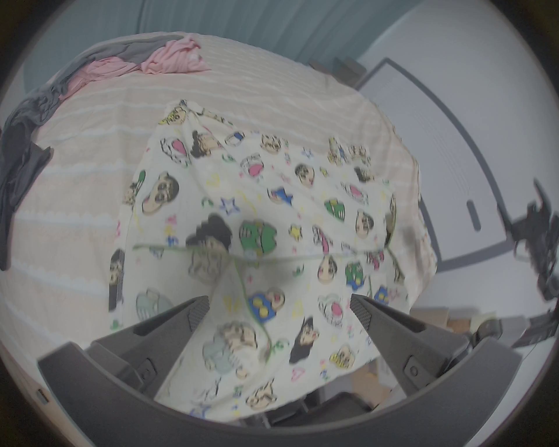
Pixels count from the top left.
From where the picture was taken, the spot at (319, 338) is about 18 cm away.
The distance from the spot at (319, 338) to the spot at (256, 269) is 14 cm.
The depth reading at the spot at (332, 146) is 35 cm.
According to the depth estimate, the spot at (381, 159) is 45 cm from the camera.
